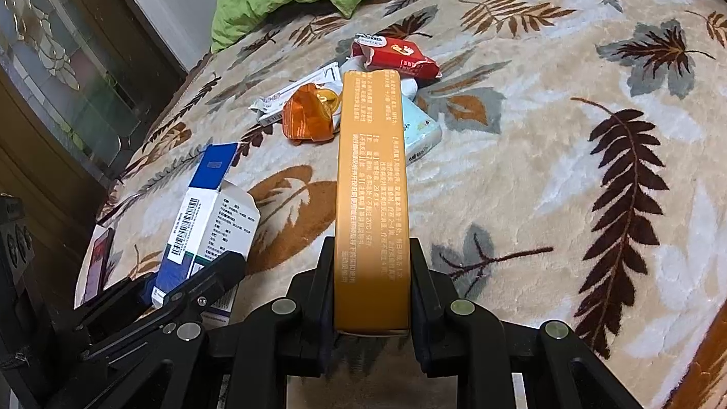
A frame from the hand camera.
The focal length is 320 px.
In the real world, how wide is the long orange carton?
(A) 2.3 centimeters (B) 1.3 centimeters
A

Can you tell how far the long orange carton is from the camera?
(A) 10.4 centimeters (B) 14.7 centimeters
A

